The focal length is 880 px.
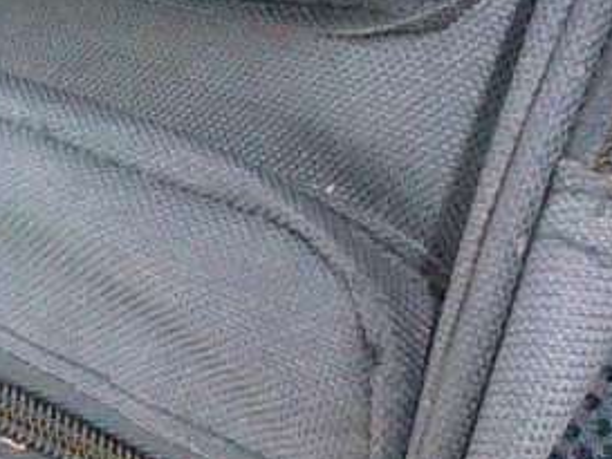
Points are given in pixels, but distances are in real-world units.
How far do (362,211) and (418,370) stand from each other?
2.0 centimetres

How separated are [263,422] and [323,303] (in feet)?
0.054

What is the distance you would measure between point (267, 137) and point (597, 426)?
0.053 m

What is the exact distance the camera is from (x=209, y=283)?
0.109m

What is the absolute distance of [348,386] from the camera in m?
0.098

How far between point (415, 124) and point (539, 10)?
0.059 feet

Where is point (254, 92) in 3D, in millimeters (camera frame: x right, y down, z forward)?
(-6, -16, 109)

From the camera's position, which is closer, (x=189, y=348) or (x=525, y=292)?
(x=525, y=292)

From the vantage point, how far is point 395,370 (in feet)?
0.304

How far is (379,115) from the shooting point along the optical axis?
0.324 ft

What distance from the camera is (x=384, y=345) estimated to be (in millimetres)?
94

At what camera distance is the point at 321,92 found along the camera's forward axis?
0.103m

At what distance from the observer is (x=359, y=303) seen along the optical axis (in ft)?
0.319

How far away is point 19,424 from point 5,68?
0.050 meters

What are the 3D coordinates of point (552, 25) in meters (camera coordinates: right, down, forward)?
(0.024, -0.020, 0.084)

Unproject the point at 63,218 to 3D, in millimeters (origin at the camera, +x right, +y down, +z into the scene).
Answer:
(-32, -1, 120)

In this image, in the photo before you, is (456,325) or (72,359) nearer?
(456,325)

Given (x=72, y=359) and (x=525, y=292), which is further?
(x=72, y=359)

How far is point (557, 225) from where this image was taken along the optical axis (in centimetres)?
7.8

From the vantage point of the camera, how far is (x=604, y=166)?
77 mm
